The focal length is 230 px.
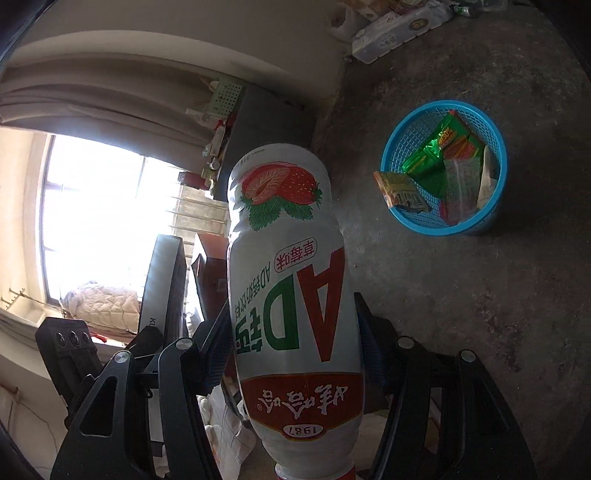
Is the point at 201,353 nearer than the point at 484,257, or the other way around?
the point at 201,353

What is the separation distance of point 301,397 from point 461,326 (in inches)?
19.87

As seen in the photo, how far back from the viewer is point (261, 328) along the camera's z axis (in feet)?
0.276

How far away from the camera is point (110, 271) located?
1.934 metres

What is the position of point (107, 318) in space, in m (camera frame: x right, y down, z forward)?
(-1.709, 0.676, 1.491)

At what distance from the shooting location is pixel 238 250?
0.101 m

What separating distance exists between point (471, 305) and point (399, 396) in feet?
1.605

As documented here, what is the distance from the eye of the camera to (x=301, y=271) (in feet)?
0.291

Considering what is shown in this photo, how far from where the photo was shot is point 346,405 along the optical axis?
74 millimetres

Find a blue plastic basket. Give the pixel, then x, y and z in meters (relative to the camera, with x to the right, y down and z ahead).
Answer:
(443, 229), at (0.220, -0.023, 0.282)

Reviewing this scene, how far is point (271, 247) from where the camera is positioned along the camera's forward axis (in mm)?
93

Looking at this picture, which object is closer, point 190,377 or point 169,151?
point 190,377

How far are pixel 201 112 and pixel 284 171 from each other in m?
1.143

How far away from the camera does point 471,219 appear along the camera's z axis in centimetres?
24.9

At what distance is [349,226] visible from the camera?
2.543 feet

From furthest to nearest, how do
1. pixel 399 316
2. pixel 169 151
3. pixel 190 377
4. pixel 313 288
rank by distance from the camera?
pixel 169 151
pixel 399 316
pixel 313 288
pixel 190 377

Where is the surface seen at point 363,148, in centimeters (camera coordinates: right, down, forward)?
(25.8, -35.6, 76.0)

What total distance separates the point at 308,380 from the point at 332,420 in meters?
0.022
